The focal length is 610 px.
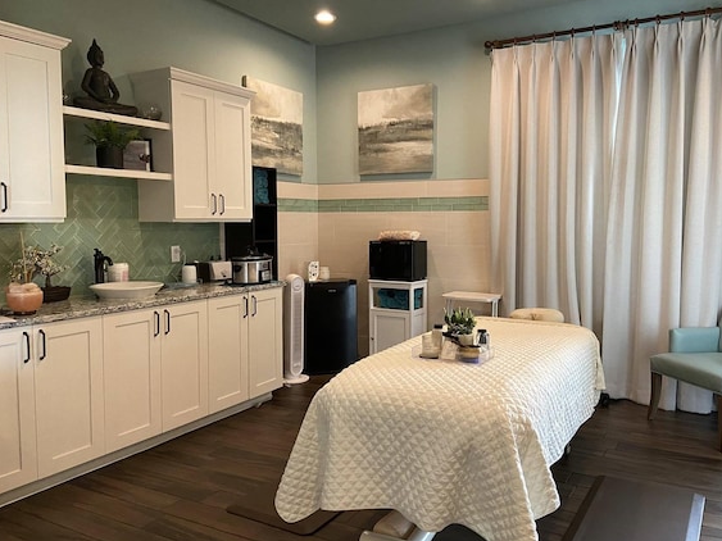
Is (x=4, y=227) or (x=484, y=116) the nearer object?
(x=4, y=227)

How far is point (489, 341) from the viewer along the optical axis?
2837 mm

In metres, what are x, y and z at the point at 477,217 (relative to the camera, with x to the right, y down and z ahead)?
(0.99, -0.45, 5.08)

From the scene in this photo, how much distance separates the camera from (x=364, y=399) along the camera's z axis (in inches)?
89.7

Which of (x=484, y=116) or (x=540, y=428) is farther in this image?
(x=484, y=116)

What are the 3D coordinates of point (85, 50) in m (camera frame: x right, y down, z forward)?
(-1.66, -1.33, 3.71)

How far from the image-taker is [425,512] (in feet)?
6.90

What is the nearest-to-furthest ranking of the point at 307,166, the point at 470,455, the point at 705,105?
the point at 470,455, the point at 705,105, the point at 307,166

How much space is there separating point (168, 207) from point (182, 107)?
647mm

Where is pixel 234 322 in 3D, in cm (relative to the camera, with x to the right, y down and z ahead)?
(-85, 35, 410)

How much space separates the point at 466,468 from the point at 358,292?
3.76 meters

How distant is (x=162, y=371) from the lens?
3587mm

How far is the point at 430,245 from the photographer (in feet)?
17.5

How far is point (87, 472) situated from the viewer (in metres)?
3.29

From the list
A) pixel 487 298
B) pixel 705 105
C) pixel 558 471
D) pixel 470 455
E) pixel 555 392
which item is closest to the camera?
pixel 470 455

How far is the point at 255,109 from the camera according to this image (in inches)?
195

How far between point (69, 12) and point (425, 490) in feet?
11.0

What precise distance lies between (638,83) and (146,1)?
344 centimetres

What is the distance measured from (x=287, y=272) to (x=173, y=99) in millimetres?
2009

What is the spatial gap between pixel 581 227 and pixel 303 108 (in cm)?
271

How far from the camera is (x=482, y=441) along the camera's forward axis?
2.03m

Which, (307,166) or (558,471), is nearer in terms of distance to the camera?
(558,471)

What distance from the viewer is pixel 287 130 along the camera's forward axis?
5.31 meters
